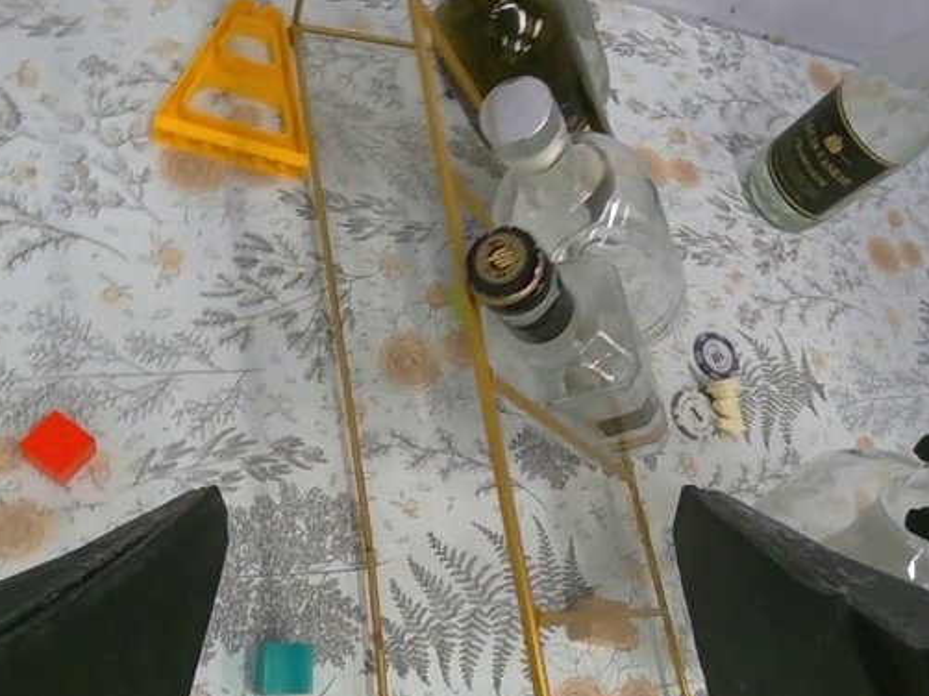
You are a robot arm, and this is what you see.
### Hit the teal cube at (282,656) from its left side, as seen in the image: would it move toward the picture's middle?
yes

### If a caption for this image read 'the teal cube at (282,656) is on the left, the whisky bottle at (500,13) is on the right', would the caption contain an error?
no

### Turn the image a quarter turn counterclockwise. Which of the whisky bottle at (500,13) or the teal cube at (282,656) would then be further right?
the teal cube

